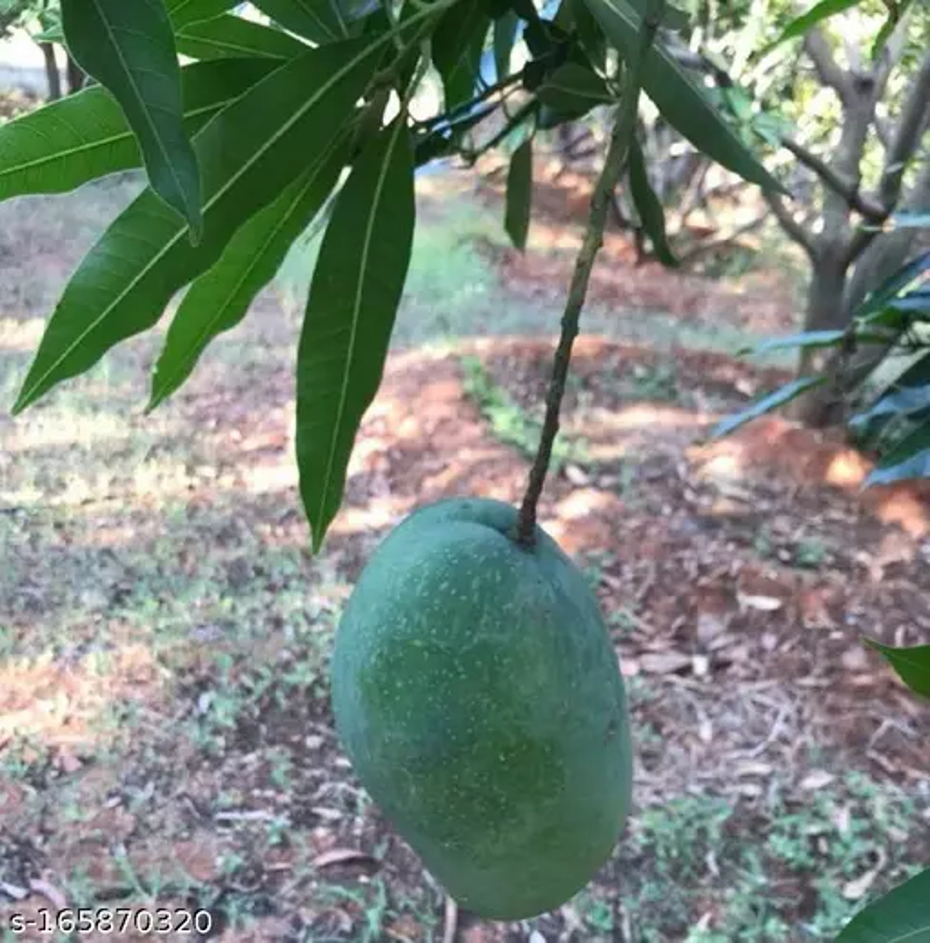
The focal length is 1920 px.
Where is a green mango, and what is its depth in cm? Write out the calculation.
Location: (485, 709)
Edge pixels: (427, 506), (540, 913)
Span in pixels = √((540 - 427)² + (913 - 506)²) = 422 px
True span ≈ 13.1 cm
Depth = focal length · true span / span in pixels = 1920 · 13.1 / 422 = 59.6 cm
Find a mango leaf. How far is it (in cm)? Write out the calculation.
Location: (351, 317)
Edge pixels: (315, 549), (402, 113)
Span in pixels = √((402 - 315)² + (549 - 113)²) = 445 px
True span ≈ 14.6 cm
Depth = focal length · true span / span in pixels = 1920 · 14.6 / 445 = 63.0 cm
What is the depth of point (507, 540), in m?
0.61
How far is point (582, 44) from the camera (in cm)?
68.1
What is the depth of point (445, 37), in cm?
65.1
